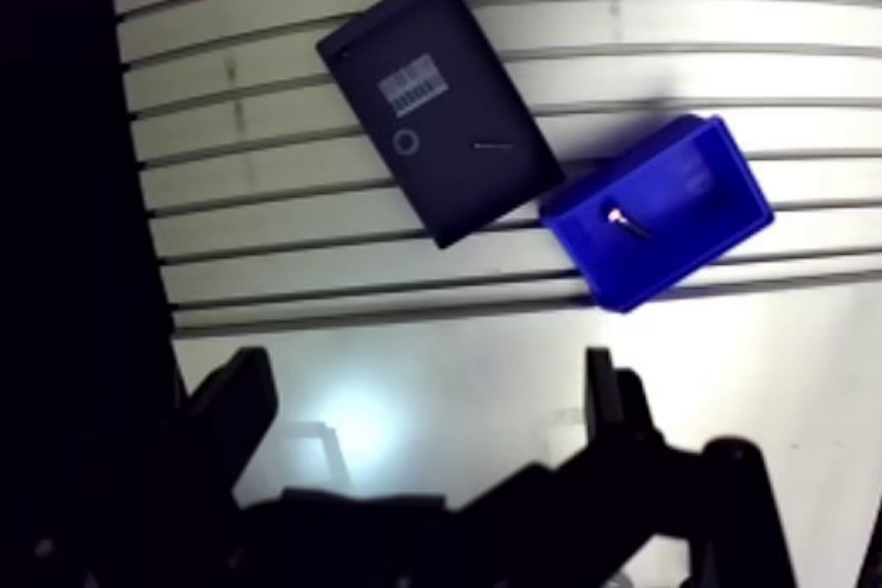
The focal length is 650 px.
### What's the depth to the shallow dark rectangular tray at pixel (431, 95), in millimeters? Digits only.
530

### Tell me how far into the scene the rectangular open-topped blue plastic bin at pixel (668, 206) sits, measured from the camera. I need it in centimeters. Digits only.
58.0

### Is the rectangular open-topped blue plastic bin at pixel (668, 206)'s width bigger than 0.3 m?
No.

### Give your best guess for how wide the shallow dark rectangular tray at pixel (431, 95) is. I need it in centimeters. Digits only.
12.7

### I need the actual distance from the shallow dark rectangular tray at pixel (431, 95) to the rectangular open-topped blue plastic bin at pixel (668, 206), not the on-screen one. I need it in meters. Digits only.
0.233

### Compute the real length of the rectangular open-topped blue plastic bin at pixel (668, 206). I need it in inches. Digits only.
6.6

